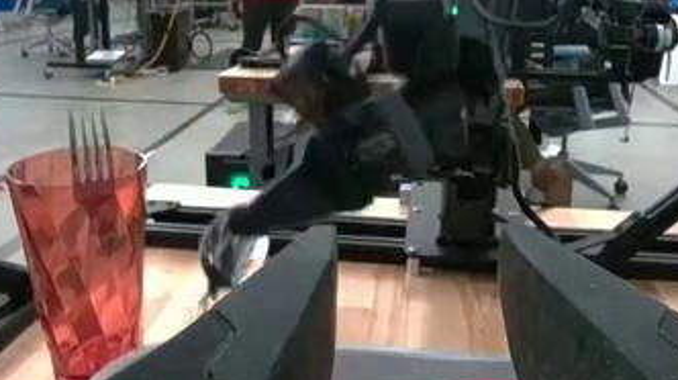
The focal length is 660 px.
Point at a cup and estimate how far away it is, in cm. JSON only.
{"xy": [78, 219], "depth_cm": 43.6}
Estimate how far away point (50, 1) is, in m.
5.37
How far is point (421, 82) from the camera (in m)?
0.49
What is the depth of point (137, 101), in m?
4.61
